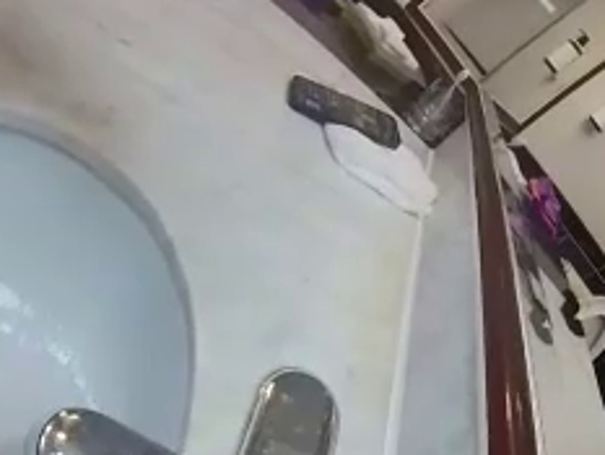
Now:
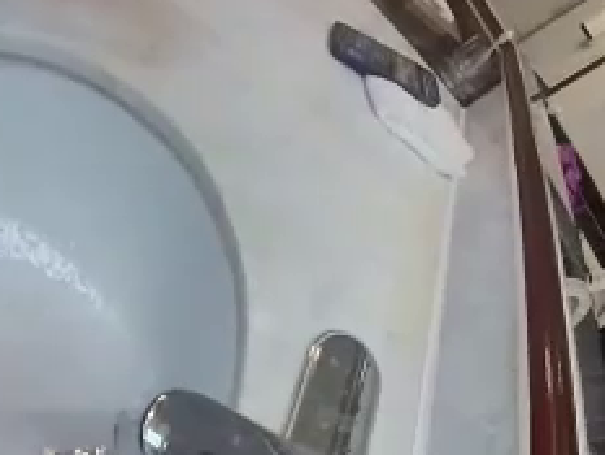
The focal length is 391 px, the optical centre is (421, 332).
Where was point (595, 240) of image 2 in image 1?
[583, 268]
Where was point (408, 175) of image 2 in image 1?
[371, 215]
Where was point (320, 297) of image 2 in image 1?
[274, 336]
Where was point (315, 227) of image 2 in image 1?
[269, 269]
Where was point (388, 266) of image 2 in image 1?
[348, 303]
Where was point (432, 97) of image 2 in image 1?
[392, 139]
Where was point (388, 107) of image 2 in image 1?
[348, 152]
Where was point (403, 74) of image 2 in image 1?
[361, 119]
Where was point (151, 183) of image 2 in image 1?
[113, 236]
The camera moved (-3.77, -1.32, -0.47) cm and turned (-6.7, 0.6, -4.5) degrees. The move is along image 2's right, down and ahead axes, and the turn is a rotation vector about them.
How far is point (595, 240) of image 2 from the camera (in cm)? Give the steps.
In image 1: (583, 268)
Lens distortion: too large to triangulate
Depth by eye ≈ 155.4 cm
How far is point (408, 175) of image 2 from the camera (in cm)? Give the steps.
In image 1: (371, 215)
Lens distortion: too large to triangulate
Depth by eye ≈ 45.3 cm
